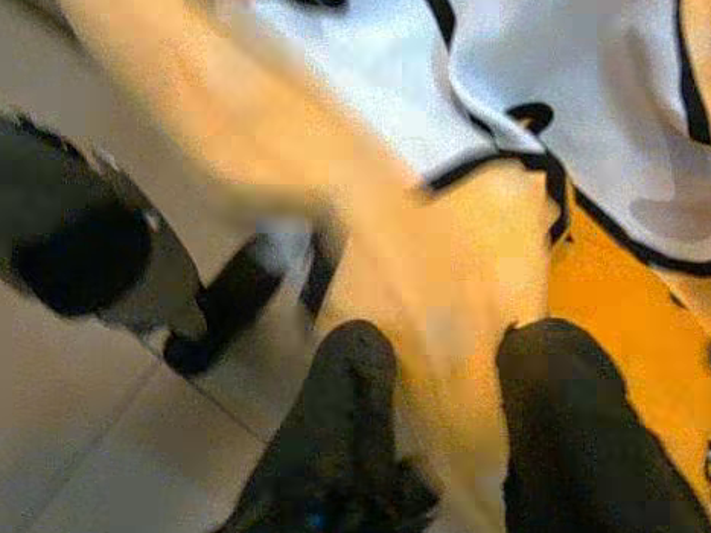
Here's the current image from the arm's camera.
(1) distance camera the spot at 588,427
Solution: 0.067 metres.
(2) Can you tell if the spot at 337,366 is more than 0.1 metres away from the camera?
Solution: No.
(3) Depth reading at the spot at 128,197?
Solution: 0.424 metres.
